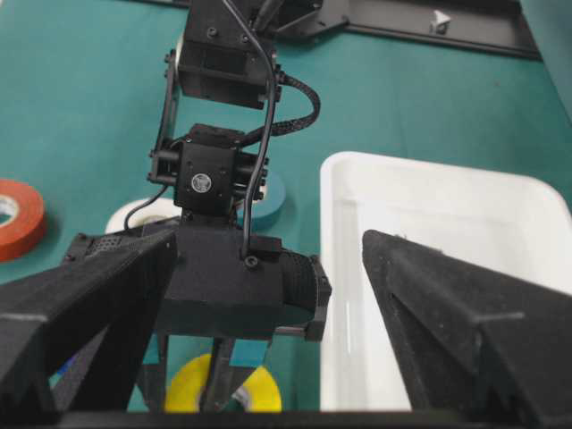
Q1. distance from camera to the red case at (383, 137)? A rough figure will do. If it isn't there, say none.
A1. none

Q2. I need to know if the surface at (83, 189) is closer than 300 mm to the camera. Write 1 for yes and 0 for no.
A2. 0

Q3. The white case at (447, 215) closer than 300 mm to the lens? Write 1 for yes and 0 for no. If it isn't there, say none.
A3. 0

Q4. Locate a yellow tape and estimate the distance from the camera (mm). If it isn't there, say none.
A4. (183, 385), 332 mm

